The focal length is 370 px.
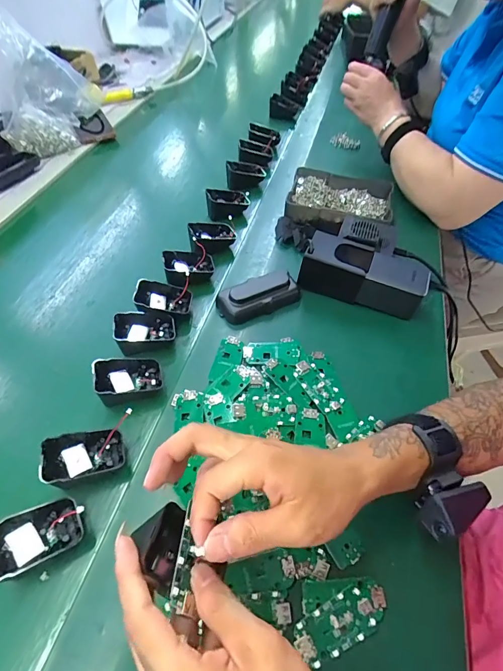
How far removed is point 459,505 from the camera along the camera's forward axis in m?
0.28

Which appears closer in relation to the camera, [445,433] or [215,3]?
[445,433]

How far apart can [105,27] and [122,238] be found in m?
1.04

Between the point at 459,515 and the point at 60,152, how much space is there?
896mm

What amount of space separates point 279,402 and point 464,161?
47.5cm

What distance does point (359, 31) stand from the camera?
982 mm

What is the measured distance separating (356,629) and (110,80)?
126.7cm

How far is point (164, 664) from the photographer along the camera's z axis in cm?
17.6

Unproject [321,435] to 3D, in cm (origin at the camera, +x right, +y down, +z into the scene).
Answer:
(7.0, 9.9, 36.3)

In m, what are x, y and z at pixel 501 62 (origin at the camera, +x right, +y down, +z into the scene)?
(0.360, -0.393, 0.527)

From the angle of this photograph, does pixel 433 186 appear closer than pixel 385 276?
No

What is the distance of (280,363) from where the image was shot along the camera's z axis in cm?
41.2

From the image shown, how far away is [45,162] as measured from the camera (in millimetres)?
740

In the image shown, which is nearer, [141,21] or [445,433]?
[445,433]

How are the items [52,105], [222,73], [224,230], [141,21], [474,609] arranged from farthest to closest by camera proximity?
[222,73], [141,21], [52,105], [224,230], [474,609]

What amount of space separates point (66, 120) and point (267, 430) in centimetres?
76.3

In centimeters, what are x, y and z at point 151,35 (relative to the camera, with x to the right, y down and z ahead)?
(-32.8, -98.1, 119.8)

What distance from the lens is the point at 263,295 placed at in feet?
1.52

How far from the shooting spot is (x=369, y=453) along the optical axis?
0.28 metres

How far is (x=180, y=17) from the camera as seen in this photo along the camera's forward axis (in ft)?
3.55

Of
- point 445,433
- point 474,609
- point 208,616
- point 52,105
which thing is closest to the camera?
point 208,616

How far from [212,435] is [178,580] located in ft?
0.29

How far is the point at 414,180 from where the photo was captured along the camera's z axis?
24.15 inches
